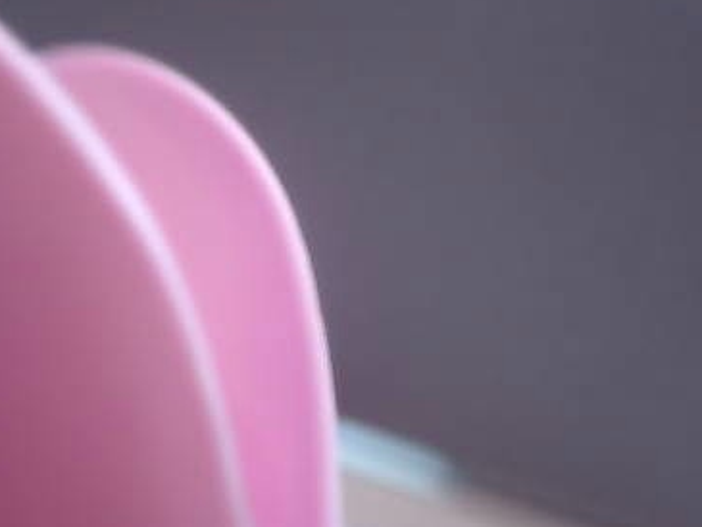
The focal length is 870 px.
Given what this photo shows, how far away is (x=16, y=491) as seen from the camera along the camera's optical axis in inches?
3.08

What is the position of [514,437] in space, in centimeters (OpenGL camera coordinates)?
(10.6, -11.4, -58.7)

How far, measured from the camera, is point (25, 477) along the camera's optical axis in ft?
0.256

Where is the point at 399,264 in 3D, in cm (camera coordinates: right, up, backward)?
(3.0, -0.1, -54.9)

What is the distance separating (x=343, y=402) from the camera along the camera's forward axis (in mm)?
595

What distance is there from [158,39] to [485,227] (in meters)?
0.225

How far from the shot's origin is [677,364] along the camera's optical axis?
549 mm

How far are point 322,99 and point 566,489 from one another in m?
0.303

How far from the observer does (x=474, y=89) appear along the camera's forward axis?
498mm

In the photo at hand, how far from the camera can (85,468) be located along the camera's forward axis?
0.077 metres

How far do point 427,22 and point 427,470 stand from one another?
1.073 feet

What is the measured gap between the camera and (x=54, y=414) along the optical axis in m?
0.078

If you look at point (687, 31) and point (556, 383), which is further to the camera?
point (556, 383)

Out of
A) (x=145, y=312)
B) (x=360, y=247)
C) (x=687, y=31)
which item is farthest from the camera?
(x=360, y=247)

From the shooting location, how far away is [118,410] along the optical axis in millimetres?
77

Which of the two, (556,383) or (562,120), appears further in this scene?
(556,383)

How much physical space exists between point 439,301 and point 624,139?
14.3 centimetres

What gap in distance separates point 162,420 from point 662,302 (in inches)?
19.62

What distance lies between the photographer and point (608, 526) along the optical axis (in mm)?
604

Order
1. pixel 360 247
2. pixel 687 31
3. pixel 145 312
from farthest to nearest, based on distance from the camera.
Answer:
pixel 360 247 > pixel 687 31 > pixel 145 312

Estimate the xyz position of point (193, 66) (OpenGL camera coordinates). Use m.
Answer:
(-0.094, 0.118, -0.516)

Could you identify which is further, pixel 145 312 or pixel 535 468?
pixel 535 468

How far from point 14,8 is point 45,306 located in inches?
19.62
